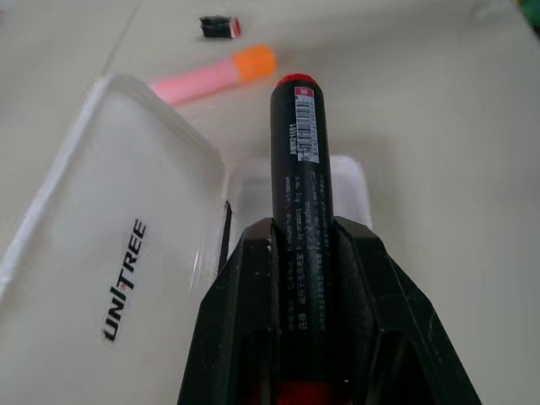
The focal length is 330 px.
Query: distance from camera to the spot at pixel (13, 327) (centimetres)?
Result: approximately 9.9 centimetres
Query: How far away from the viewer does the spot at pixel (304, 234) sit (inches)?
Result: approximately 3.3 inches
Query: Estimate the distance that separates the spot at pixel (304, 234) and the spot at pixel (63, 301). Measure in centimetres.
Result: approximately 8.8 centimetres
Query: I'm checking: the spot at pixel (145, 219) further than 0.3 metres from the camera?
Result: no
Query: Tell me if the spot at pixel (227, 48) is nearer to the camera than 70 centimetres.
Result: yes
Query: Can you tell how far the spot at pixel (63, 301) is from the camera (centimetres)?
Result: approximately 11.3 centimetres
